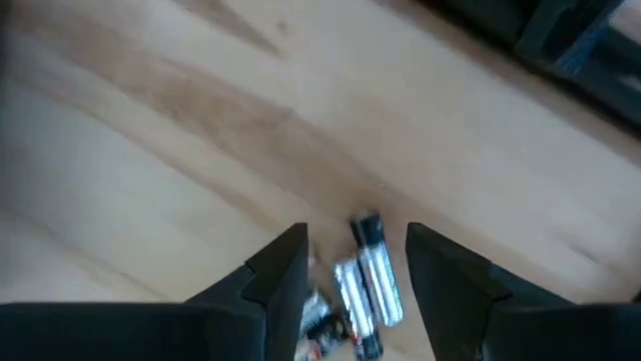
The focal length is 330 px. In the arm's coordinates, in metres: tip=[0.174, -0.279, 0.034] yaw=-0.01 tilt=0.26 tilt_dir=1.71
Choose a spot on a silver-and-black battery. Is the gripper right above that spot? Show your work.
Silver-and-black battery: pixel (366, 225)
Spot straight below the gripper: (350, 215)
Gap right in the picture ≈ 0.007 m
Gap up in the picture ≈ -0.004 m
Picture right, in the arm's axes = (cos(yaw), sin(yaw)) = (cos(-0.01), sin(-0.01)) = (1.000, -0.010)
Picture up, in the arm's axes = (-sin(yaw), cos(yaw)) = (0.010, 1.000)
Move = gap right × picture right + gap up × picture up = 0.007 × (1.000, -0.010) + (-0.004) × (0.010, 1.000) = (0.007, -0.004) m
Goal = tip + move = (0.174, -0.279) + (0.007, -0.004) = (0.181, -0.283) m
Distance to move = √(0.007² + (-0.004)²) = 0.008 m
Lined up (within 0.02 m)? 0.008 < 0.02, so yes
